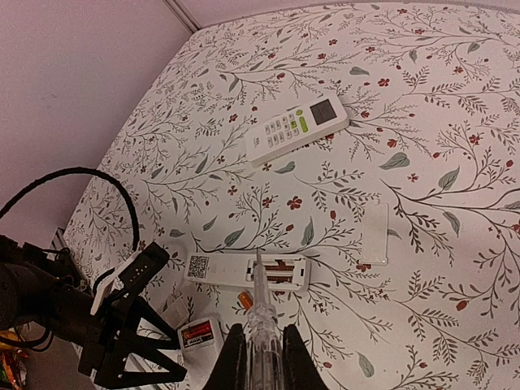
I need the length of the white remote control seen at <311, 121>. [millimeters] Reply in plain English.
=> The longest visible dimension of the white remote control seen at <311, 121> is 134 millimeters.
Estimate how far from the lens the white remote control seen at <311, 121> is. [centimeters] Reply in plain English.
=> The white remote control seen at <311, 121> lies at roughly 33.0 centimeters from the camera.
